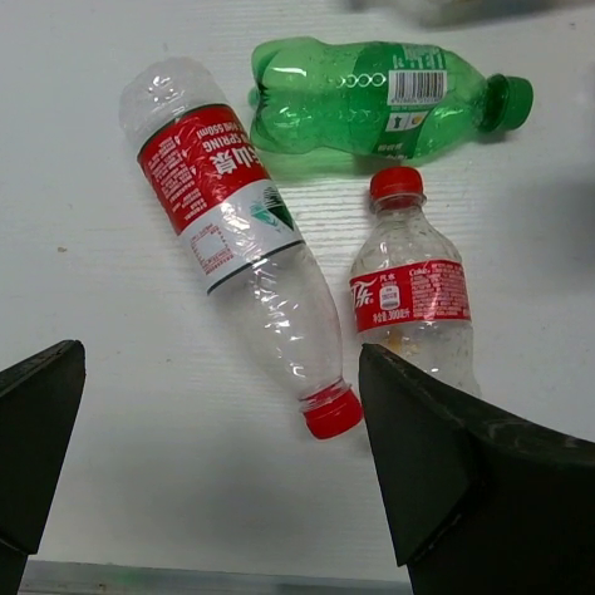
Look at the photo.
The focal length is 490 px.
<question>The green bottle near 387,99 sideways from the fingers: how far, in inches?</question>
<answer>Right by 3.2 inches</answer>
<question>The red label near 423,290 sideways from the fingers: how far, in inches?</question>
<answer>Right by 3.9 inches</answer>
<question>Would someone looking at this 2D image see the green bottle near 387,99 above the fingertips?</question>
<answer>Yes</answer>
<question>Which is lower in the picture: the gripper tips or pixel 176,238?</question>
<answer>The gripper tips</answer>
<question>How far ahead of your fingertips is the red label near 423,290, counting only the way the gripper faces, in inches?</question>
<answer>3.2 inches</answer>
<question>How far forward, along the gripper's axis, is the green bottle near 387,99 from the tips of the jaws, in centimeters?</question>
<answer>15.9 centimeters</answer>
